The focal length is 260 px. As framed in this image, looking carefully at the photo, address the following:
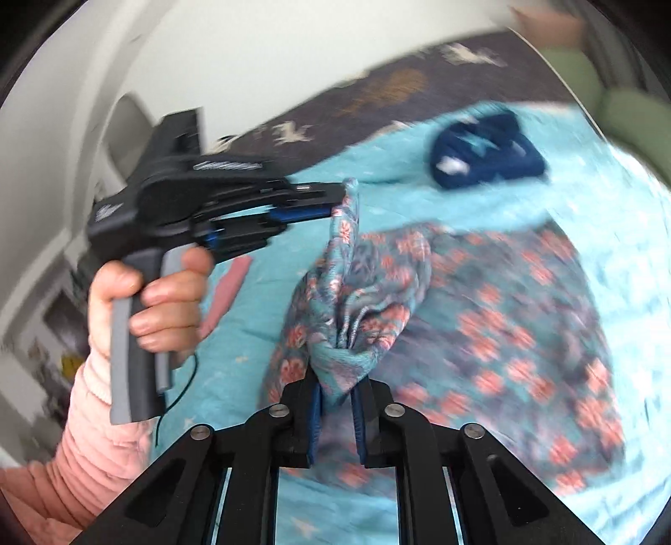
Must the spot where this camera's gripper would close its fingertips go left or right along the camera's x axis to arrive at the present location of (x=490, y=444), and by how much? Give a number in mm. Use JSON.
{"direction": "right", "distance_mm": 44}

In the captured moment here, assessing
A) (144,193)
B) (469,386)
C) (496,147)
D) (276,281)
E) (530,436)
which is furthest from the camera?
(276,281)

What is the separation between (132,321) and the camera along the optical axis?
0.357 ft

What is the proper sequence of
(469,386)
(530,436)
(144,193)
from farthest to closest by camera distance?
(469,386)
(530,436)
(144,193)

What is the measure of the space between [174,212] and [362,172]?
2.630ft

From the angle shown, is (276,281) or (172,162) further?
(276,281)

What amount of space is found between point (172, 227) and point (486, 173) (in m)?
0.438

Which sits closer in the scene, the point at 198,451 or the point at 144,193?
the point at 198,451

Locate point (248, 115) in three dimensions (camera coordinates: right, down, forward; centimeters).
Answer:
(-53.3, -108.0, 121.7)

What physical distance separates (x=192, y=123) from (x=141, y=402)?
0.590 ft

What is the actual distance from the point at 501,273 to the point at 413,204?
10.02 inches

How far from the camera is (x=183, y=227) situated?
0.410 feet

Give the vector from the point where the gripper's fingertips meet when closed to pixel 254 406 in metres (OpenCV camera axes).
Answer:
(-0.095, 0.088, 0.135)

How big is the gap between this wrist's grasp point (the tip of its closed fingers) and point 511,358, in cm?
13.7

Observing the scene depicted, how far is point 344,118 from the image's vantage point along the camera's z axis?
0.977m

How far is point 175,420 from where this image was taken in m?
0.345

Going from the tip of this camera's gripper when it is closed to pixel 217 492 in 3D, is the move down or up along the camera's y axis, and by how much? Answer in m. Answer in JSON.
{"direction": "down", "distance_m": 0.022}

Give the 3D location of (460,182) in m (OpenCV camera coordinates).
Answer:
(0.207, -0.191, 0.372)

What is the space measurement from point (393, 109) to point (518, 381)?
1087mm

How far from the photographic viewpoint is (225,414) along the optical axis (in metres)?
0.278

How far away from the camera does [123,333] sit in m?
0.108

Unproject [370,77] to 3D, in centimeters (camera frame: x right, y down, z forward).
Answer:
(15.6, -103.7, 90.3)

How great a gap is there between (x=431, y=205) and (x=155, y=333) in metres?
0.419

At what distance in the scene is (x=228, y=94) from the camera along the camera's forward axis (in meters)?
1.132

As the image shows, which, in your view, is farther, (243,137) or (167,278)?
(243,137)

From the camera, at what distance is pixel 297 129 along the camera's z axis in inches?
44.06

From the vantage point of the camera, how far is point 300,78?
1.016m
